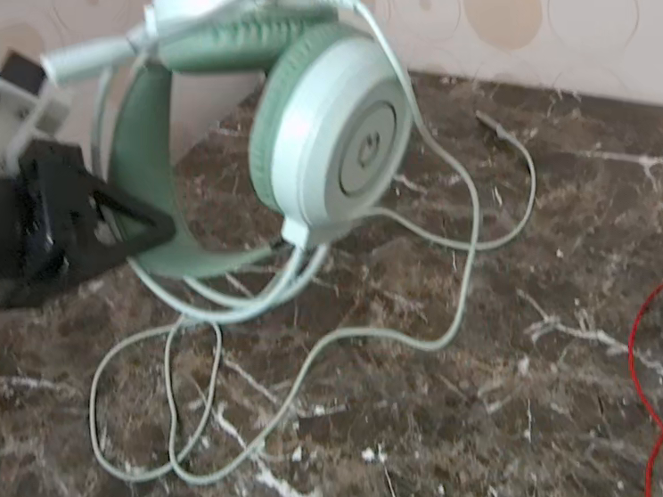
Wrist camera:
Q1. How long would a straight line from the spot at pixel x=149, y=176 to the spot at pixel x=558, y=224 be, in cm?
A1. They're about 39cm apart.

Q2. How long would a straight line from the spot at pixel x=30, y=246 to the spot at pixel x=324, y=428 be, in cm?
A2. They're about 28cm apart.

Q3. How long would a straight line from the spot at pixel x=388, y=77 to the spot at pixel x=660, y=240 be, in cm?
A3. They're about 37cm apart.

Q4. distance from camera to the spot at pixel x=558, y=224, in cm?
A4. I'd estimate 59cm.

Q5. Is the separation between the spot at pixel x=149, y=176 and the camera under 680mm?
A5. yes

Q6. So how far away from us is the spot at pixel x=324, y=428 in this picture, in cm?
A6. About 53cm from the camera.

